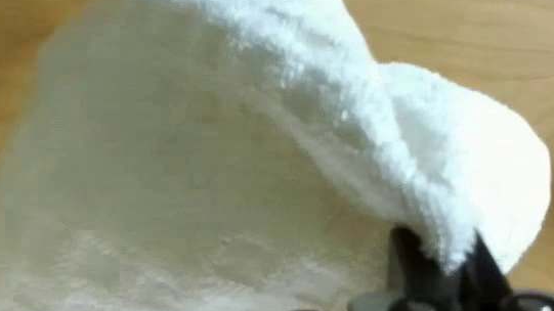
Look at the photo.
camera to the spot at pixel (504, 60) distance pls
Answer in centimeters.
around 46.7 centimeters
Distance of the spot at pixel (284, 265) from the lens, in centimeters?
around 18.2 centimeters
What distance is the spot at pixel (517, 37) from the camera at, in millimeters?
around 467 millimeters
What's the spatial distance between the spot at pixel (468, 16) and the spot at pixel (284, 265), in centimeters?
around 31.1 centimeters
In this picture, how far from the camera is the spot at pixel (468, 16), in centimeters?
around 44.9 centimeters
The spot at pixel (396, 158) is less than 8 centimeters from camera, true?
no
